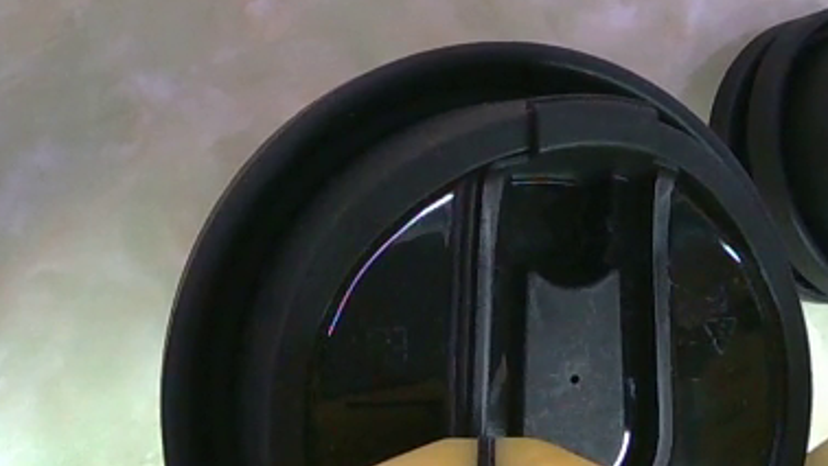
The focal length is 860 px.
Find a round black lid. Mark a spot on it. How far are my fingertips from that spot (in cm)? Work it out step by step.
Where the fingertips would meet: pixel (487, 432), depth ≈ 9.5 cm
Round black lid: pixel (553, 268), depth ≈ 9.9 cm
Forward = object depth - fingertip depth = 9.9 - 9.5 = 0.4 cm
Right of the fingertips ≈ 0.8 cm
Down from the fingertips ≈ -1.8 cm
Distance = sqrt(forward^2 + right^2 + down^2) = sqrt(0.4^2 + 0.8^2 + (-1.8)^2) = 2.0 cm
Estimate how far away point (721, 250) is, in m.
0.11
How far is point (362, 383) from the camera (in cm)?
9.3
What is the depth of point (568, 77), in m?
0.12
